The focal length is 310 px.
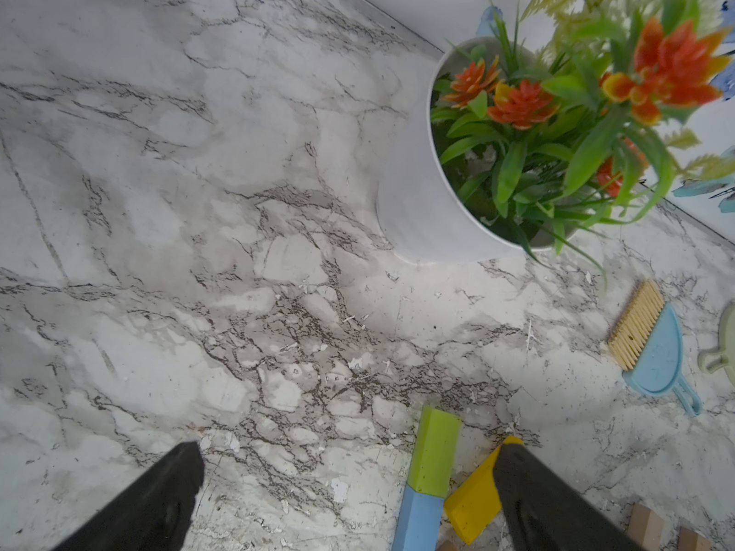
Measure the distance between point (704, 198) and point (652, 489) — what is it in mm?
380

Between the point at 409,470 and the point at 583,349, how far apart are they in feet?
0.78

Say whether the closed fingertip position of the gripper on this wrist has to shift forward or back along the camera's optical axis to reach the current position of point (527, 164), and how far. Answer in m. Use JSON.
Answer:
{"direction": "forward", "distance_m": 0.068}

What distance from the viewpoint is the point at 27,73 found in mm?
198

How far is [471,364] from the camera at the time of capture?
29.9cm

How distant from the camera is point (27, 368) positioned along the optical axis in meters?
0.17

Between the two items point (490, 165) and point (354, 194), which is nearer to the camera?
point (490, 165)

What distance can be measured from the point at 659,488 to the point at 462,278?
0.33m

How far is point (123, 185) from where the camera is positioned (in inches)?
8.28

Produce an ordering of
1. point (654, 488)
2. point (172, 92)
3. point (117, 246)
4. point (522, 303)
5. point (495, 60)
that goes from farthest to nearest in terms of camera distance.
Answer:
point (654, 488) → point (522, 303) → point (172, 92) → point (117, 246) → point (495, 60)

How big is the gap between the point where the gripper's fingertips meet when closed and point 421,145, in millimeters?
150

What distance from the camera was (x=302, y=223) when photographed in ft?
0.84

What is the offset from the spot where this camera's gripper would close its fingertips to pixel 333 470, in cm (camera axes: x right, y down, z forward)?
(-2.1, 9.0, 14.3)

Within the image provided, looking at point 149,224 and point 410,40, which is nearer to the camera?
point 149,224

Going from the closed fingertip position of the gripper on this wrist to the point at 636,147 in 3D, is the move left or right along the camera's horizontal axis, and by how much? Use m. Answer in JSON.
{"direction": "right", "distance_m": 0.104}

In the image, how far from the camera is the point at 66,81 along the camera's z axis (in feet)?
0.68

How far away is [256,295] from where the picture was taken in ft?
0.77

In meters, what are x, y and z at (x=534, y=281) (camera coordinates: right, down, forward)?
(0.177, 0.007, 0.345)

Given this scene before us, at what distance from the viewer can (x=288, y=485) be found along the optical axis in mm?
223

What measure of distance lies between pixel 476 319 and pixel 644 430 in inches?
10.02

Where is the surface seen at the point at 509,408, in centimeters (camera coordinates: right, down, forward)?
(13.6, 12.1, 30.8)

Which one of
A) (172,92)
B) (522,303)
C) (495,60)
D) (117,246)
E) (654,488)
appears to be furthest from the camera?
(654,488)

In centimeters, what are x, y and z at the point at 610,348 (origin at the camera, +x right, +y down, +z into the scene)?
(27.3, 7.8, 37.0)

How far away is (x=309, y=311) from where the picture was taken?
24.8 cm

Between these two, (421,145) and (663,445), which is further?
(663,445)

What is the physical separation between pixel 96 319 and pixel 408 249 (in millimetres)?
229

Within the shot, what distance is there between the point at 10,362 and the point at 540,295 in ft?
1.44
